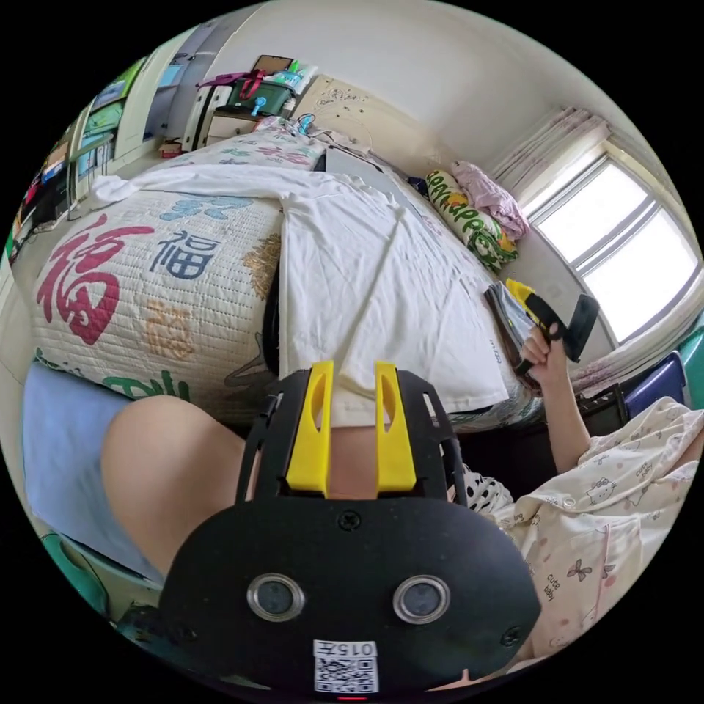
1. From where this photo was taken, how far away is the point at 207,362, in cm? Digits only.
23.5
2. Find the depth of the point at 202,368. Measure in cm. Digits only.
23.8
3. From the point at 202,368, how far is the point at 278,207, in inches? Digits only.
14.5
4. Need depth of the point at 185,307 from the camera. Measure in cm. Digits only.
19.3
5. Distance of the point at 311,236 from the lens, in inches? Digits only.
12.7
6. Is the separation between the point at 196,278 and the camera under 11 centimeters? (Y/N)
N
